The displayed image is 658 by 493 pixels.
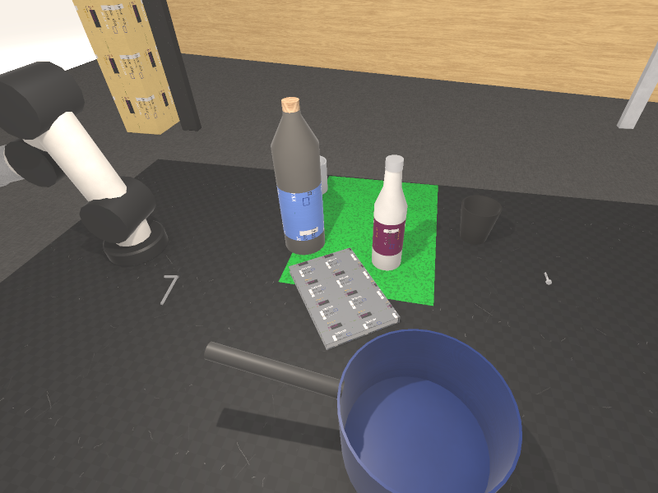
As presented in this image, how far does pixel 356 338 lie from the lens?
2.005ft

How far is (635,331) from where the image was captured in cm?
60.0

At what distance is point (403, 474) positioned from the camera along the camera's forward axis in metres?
0.452

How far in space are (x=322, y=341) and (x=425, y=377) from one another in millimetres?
173

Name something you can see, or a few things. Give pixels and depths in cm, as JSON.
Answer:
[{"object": "book", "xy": [342, 297], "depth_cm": 66.1}, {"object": "pot", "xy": [411, 412], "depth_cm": 51.0}, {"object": "bottle", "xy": [390, 218], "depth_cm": 64.6}]

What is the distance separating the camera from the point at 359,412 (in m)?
0.514

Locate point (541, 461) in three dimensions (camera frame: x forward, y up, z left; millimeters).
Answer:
(461, -273, -270)

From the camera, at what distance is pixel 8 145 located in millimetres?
667

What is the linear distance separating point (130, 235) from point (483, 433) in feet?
2.357

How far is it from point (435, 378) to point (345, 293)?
213 mm

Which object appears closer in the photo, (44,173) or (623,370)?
(623,370)

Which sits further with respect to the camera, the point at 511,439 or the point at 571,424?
the point at 571,424

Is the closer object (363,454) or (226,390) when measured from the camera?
(363,454)

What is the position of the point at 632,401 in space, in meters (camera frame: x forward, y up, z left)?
(0.513, -0.220, -0.431)

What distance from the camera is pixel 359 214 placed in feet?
2.895

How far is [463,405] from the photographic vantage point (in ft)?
1.688

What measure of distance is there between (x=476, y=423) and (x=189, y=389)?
420 mm

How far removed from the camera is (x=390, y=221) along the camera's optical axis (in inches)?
25.62
